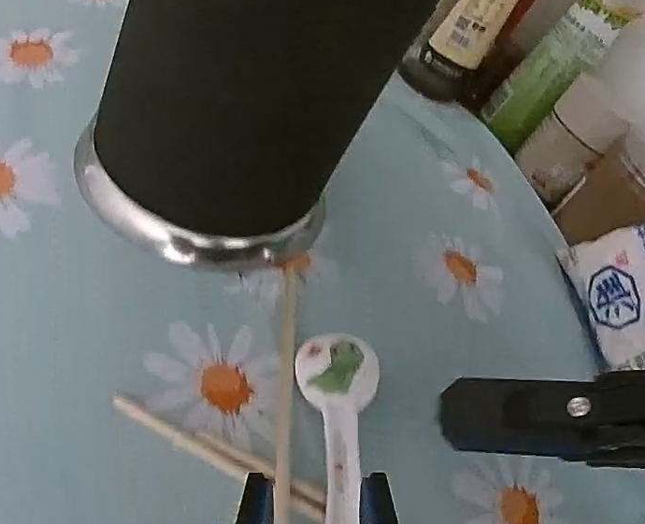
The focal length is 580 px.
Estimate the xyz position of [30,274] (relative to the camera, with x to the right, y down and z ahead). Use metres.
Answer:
(-0.107, 0.002, 0.193)

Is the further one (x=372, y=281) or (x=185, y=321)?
(x=372, y=281)

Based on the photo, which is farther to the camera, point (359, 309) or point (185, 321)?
point (359, 309)

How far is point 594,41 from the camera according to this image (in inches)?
14.24

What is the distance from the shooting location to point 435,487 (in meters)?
0.21

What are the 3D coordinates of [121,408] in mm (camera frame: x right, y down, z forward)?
(-66, 46, 176)

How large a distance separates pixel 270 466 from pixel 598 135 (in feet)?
0.99

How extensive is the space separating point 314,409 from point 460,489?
2.66 inches

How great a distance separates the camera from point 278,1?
6.26 inches

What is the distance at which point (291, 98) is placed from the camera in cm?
18.7

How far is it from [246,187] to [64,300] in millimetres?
79

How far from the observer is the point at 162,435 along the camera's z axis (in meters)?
0.18

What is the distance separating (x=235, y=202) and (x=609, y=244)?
231mm

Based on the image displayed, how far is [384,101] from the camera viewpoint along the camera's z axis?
15.50 inches

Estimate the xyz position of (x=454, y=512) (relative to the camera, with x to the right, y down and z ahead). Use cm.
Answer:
(5.1, 9.5, 20.2)

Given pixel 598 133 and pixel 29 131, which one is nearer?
pixel 29 131

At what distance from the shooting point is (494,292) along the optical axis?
0.992 feet

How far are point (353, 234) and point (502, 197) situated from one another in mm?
143

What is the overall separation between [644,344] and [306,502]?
22.8cm

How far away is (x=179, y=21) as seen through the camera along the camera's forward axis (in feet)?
0.56

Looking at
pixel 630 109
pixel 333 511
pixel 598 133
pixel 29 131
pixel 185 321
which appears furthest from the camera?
pixel 630 109

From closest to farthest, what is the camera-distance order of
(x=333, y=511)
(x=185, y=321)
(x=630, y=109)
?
(x=333, y=511) → (x=185, y=321) → (x=630, y=109)

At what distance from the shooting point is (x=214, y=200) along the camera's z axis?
8.51 inches
